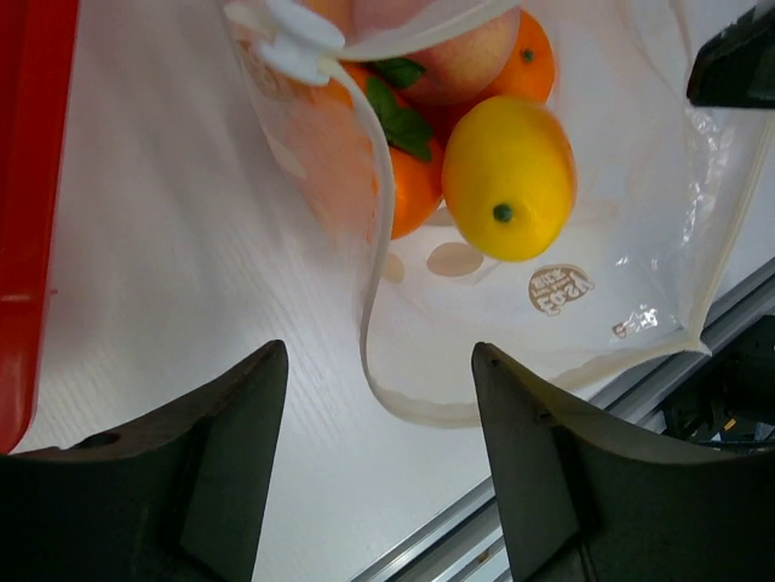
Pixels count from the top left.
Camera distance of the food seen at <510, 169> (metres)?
0.181m
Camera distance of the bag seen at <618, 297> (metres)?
0.410m
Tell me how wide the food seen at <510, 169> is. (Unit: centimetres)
5.4cm
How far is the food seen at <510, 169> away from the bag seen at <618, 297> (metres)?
0.280m
